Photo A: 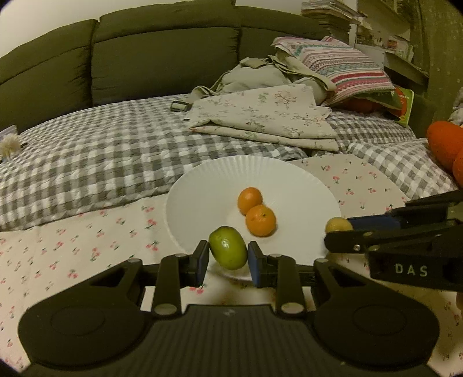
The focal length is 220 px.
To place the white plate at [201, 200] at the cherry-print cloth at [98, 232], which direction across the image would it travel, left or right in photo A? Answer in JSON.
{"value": "left"}
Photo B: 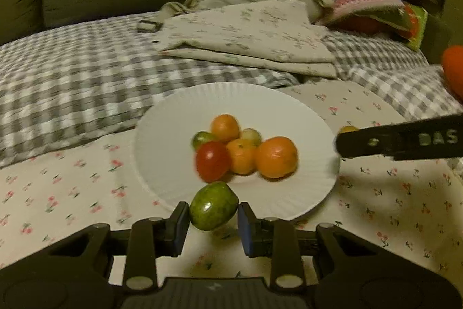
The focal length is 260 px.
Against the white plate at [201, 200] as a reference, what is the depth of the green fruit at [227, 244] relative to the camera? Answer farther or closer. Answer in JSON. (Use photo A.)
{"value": "closer"}
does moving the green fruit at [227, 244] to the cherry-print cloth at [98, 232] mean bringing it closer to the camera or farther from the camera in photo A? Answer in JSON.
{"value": "farther"}
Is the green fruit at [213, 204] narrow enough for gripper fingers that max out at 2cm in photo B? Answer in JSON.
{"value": false}
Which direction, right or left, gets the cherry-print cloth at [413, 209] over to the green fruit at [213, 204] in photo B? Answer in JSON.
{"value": "left"}
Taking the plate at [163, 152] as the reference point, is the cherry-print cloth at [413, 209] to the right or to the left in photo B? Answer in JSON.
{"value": "right"}
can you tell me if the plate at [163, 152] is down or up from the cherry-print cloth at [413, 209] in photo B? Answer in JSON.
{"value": "up"}
